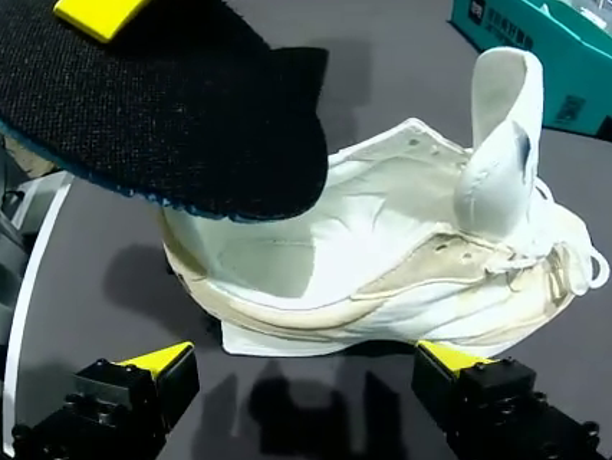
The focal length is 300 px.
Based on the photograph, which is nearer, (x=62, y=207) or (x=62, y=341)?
(x=62, y=341)

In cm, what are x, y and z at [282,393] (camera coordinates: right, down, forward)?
(-1.5, 10.5, 17.6)

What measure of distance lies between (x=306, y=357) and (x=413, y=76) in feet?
1.186

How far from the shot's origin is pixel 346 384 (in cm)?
17.6

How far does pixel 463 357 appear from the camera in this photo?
0.297ft

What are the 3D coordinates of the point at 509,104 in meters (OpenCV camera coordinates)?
(0.077, -0.049, 0.090)

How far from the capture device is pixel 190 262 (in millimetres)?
120

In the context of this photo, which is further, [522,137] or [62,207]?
[62,207]

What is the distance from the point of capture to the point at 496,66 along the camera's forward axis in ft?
0.282

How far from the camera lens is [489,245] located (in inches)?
4.25

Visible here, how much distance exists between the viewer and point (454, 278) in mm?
115

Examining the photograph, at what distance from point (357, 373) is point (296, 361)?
0.040 metres

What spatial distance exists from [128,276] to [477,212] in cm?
25.8

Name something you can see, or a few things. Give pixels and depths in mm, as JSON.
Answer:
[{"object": "insole", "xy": [127, 97], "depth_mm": 61}, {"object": "shoe", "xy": [413, 268], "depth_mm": 109}]

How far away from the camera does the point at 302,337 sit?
0.150 m

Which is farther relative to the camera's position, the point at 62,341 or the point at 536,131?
the point at 62,341

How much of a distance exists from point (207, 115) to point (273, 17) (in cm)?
60.0

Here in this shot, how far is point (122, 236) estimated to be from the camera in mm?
255
